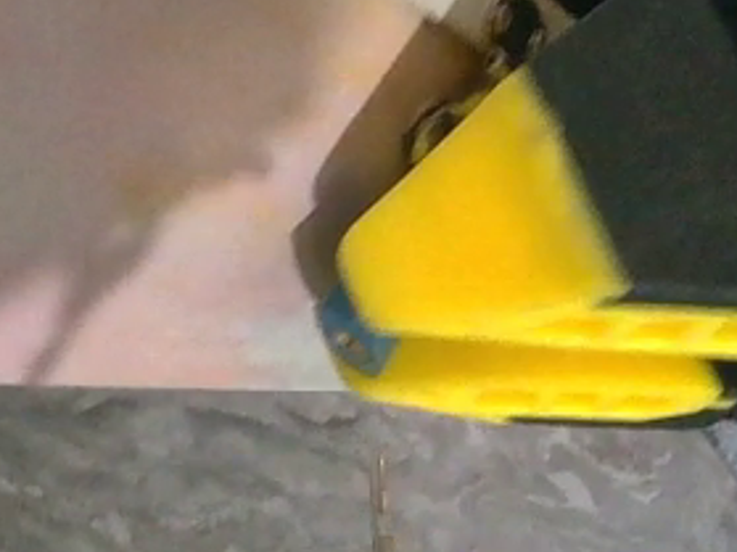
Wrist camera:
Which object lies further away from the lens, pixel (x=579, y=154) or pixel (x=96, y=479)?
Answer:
pixel (x=96, y=479)
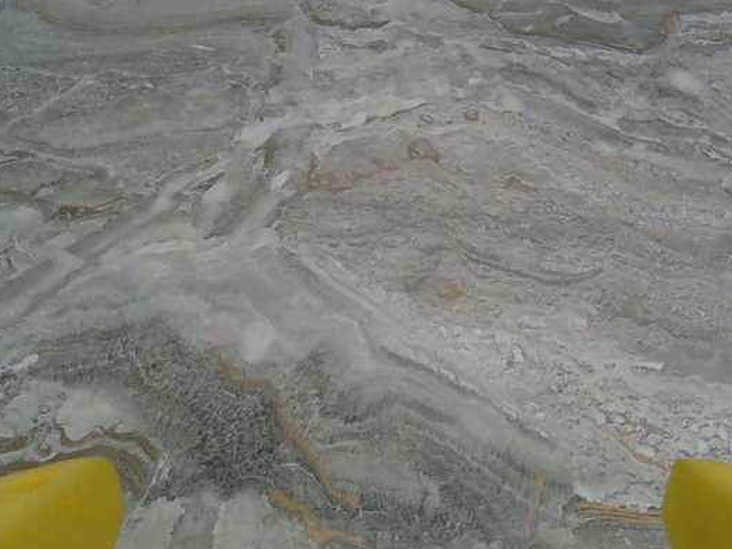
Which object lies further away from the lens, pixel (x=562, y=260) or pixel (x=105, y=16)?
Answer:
pixel (x=105, y=16)
